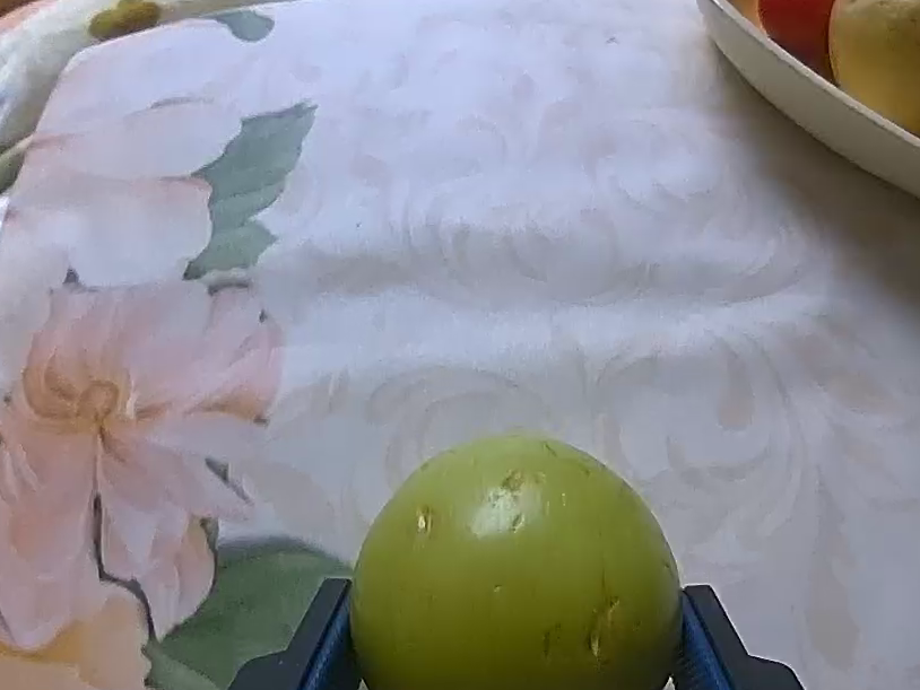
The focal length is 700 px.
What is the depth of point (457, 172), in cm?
18.7
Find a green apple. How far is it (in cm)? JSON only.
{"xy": [514, 597], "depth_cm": 9.0}
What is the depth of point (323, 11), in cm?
22.3
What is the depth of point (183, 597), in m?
0.13
